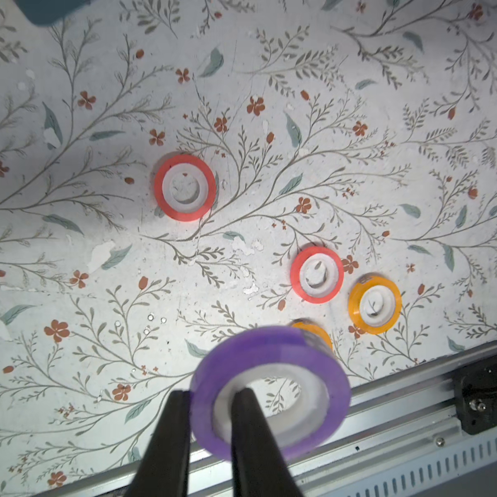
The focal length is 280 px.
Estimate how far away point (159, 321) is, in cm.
25.5
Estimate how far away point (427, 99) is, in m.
0.271
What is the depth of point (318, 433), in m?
0.092
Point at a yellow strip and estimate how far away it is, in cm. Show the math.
Position in the image: (368, 282)
Edge pixels: (364, 331), (384, 278)
Size in the image = √((384 - 364)² + (331 - 278)²) = 57 px
Actual size ≈ 5.4 cm
Distance = focal length · actual size / size in the image = 280 · 5.4 / 57 = 26.5 cm
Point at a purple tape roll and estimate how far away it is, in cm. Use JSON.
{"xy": [274, 351], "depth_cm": 8.1}
